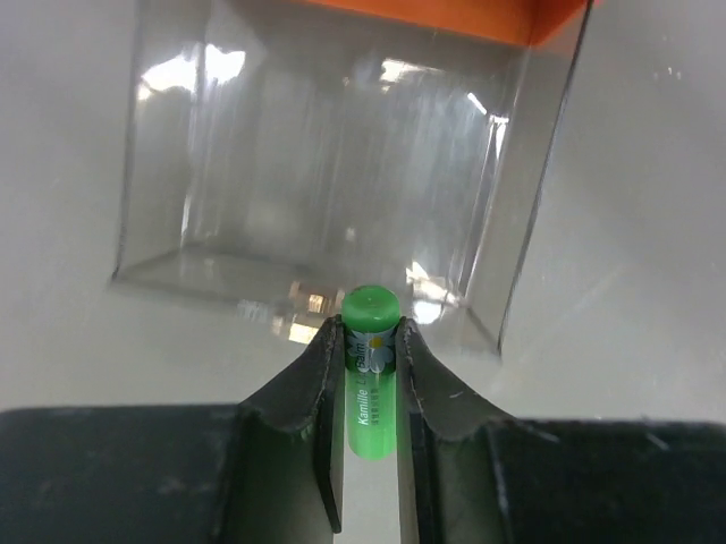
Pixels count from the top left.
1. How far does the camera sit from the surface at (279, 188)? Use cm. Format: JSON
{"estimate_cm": 23.2}
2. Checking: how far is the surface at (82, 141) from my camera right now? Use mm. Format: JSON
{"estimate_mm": 228}
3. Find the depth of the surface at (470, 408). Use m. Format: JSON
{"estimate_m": 0.076}
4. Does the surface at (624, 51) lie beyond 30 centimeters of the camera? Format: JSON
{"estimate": false}
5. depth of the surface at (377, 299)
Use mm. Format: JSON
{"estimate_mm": 132}
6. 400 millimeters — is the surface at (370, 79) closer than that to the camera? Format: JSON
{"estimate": true}
